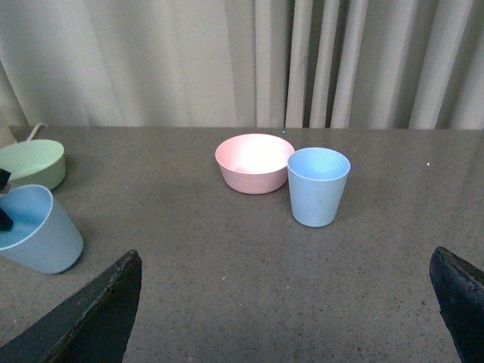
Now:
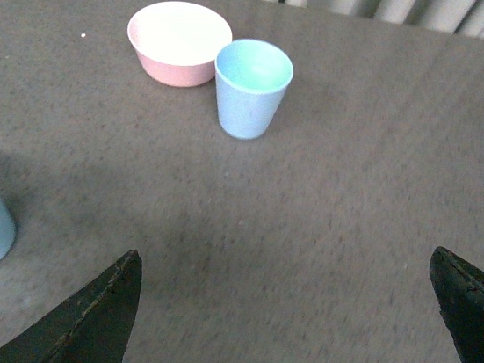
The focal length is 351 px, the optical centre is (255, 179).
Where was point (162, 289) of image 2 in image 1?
[264, 352]
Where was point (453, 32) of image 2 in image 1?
[483, 129]
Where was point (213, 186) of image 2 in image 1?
[296, 266]
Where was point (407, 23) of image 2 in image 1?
[438, 128]
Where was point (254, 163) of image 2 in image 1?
[328, 245]
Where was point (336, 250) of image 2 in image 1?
[421, 312]
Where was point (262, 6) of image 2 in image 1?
[312, 132]
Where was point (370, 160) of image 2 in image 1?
[434, 234]
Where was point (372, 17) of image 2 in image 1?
[406, 127]
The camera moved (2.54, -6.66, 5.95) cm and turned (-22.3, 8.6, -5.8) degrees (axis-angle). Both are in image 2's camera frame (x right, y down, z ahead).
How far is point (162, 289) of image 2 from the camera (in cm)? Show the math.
In image 1: (264, 352)
Lens distortion: small
Without the rotation = (264, 352) rotated by (22.3, -8.6, 5.8) degrees = (203, 201)
Parallax in y = 201 - 289 = -88 px
Pixels from centre = 201 - 179 = 22 px
Depth = (focal length * move down - pixels from centre * move ahead) / parallax = (351 * (-6.66) - 22 * 5.95) / (-88) = (-2337.66 - 130.9) / (-88) = -2468.56 / (-88) = 28.1 cm
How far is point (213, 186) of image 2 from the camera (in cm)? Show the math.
In image 1: (296, 266)
Lens distortion: small
Without the rotation = (296, 266) rotated by (22.3, -8.6, 5.8) degrees = (240, 128)
Parallax in y = 128 - 186 = -58 px
Pixels from centre = 128 - 179 = -51 px
Depth = (focal length * move down - pixels from centre * move ahead) / parallax = (351 * (-6.66) - (-51) * 5.95) / (-58) = (-2337.66 - (-303.45)) / (-58) = -2034.21 / (-58) = 35.1 cm
